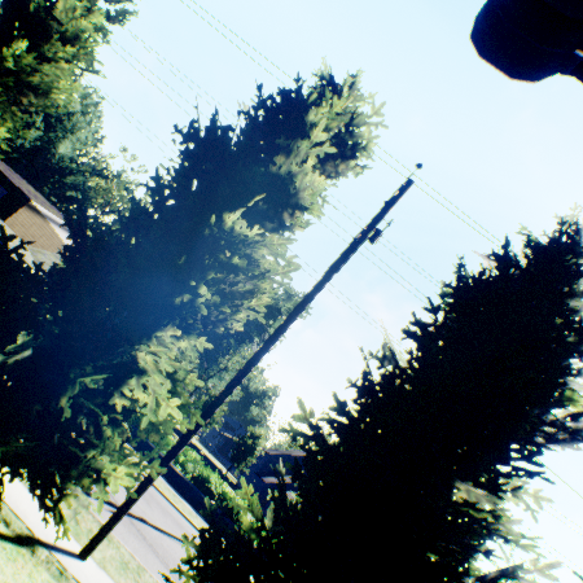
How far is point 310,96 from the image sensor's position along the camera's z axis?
7.74 metres

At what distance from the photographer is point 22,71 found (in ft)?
24.3

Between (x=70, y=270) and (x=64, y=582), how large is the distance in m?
5.39

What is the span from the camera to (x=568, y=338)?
7.81 m

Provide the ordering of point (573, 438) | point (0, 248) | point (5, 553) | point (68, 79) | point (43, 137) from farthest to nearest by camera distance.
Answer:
point (43, 137) → point (68, 79) → point (573, 438) → point (5, 553) → point (0, 248)

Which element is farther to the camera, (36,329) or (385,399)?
(385,399)

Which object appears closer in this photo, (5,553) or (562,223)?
(5,553)

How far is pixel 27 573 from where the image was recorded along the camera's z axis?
628 cm

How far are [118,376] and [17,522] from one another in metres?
3.63

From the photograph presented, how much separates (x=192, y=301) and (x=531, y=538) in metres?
6.08

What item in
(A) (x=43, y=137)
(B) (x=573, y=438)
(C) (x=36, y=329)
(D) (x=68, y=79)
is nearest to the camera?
(C) (x=36, y=329)

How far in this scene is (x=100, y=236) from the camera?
6.73m

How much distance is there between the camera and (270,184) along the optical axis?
7784 millimetres

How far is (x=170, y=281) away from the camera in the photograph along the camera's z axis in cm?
604

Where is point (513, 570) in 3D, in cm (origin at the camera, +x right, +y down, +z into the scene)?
(279, 356, 575)

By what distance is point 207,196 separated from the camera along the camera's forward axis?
7.00 m

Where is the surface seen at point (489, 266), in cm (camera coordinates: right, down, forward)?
(428, -59, 974)

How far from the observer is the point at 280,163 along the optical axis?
23.0 feet

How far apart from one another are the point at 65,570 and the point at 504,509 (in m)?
7.38

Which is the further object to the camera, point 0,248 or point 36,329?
point 36,329

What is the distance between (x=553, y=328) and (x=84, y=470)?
814 cm

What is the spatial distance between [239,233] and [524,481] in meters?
5.90

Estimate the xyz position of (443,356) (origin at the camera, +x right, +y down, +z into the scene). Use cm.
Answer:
(238, 103, 699)
